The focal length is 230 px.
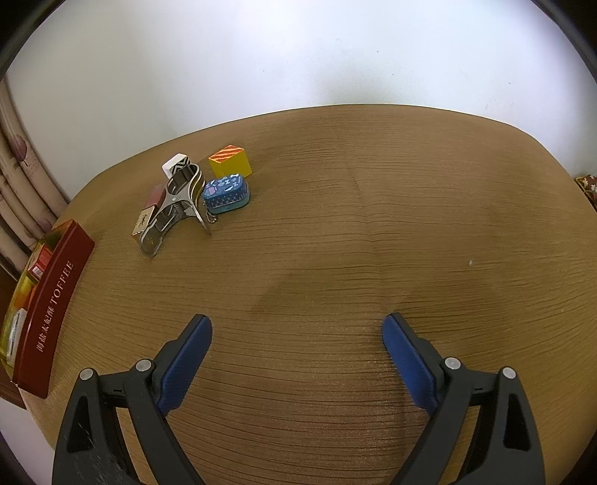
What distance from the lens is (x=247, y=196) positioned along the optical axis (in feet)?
0.703

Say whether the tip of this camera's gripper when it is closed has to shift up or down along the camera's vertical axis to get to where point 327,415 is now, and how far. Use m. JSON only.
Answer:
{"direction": "down", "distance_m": 0.048}

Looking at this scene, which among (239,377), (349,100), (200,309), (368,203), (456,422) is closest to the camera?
(456,422)

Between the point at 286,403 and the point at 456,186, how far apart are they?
24.4cm

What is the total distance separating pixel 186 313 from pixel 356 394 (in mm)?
127

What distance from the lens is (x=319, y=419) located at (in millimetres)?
99

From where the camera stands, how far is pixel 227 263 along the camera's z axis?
17.8cm

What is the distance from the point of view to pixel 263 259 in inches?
6.93

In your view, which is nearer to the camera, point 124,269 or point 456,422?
point 456,422

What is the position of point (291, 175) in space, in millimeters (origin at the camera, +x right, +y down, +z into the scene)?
(-5, -85, 238)

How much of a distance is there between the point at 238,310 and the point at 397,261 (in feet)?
0.383

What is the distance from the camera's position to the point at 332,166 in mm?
237

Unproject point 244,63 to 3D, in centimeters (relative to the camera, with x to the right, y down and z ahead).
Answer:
(-9.2, -34.5, 30.4)

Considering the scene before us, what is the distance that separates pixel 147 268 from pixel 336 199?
0.193 m

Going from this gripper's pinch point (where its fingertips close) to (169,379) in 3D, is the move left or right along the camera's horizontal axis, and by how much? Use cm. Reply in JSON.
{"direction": "left", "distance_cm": 4.6}

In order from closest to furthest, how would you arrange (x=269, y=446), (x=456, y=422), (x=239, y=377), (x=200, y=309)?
(x=456, y=422)
(x=269, y=446)
(x=239, y=377)
(x=200, y=309)

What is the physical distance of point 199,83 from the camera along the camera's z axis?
0.326 m

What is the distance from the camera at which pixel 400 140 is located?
254 mm

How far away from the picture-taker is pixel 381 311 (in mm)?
133

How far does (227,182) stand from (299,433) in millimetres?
207

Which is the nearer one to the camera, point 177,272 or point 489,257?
point 489,257

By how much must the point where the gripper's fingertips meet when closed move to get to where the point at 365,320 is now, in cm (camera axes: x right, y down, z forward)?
(4.1, 0.3, 0.3)

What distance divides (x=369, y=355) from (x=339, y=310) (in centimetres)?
3.5

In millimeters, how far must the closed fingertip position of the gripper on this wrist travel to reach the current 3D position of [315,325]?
15

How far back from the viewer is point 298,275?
16.2 centimetres

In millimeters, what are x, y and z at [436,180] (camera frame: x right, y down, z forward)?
(147, -78, 201)
